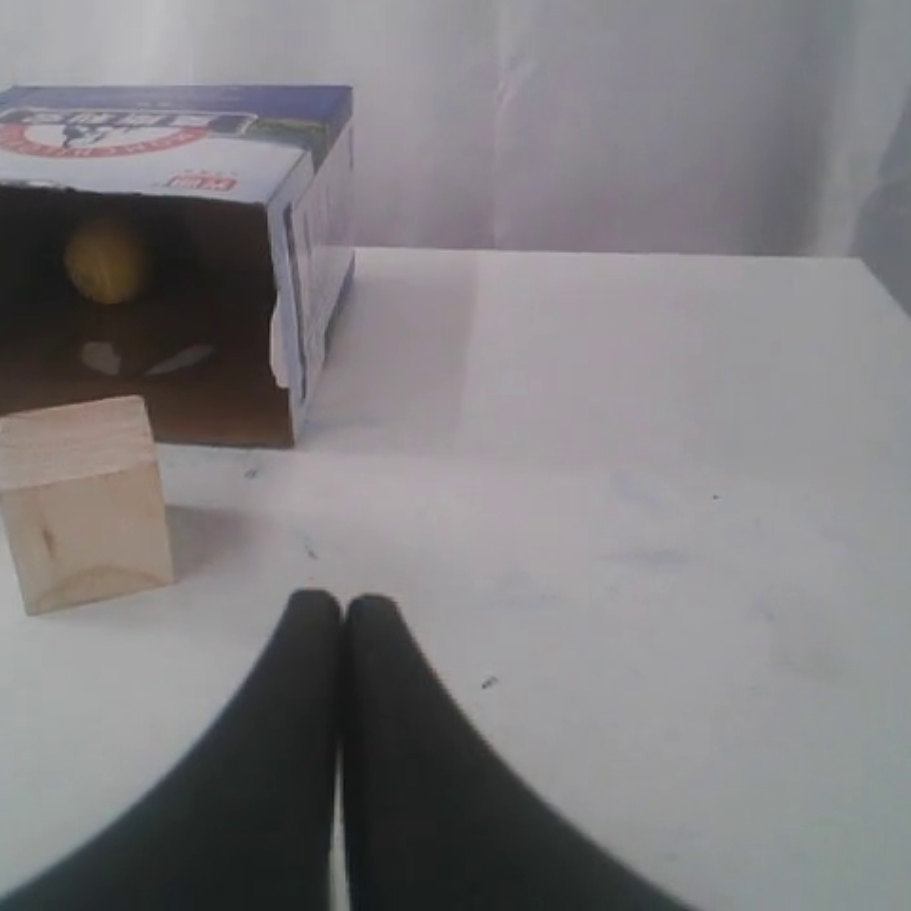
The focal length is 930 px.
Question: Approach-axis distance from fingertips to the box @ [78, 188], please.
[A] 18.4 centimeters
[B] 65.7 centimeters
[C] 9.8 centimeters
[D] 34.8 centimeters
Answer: [D] 34.8 centimeters

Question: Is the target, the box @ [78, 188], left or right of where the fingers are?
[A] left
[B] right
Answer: [A] left

